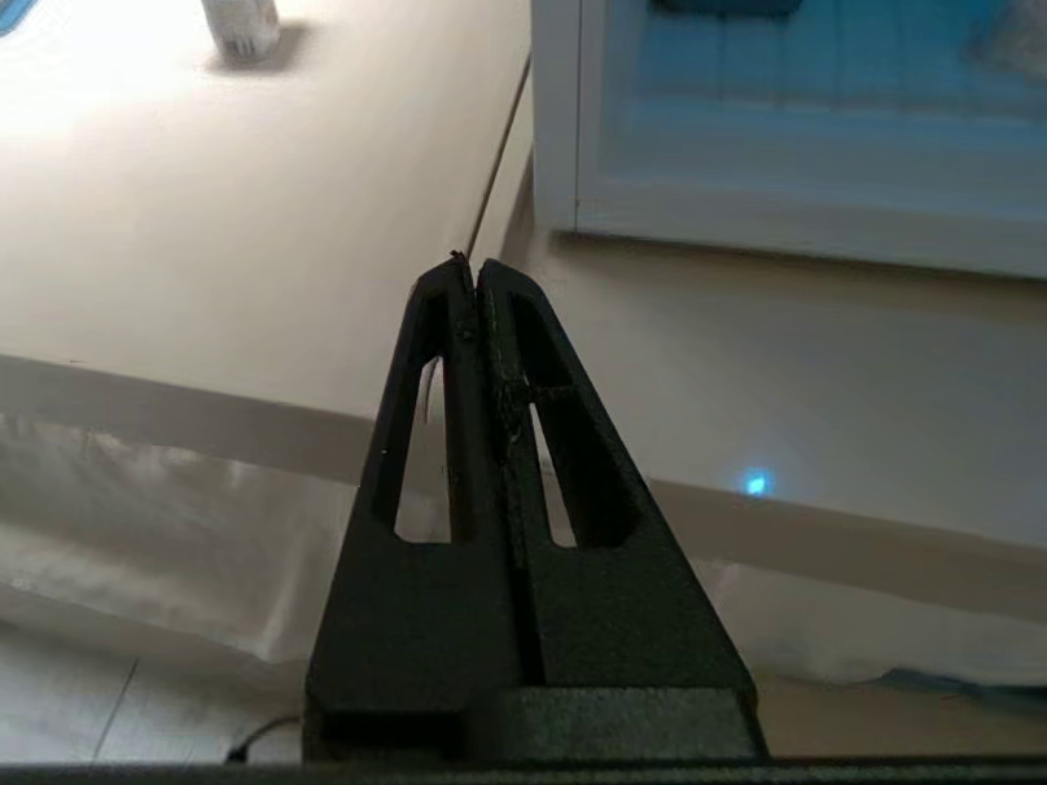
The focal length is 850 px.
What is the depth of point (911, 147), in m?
0.399
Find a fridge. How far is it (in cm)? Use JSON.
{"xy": [557, 61], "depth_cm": 36.6}
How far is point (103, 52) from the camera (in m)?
0.652
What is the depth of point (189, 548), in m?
0.881
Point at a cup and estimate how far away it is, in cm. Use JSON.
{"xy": [240, 11], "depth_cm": 58.3}
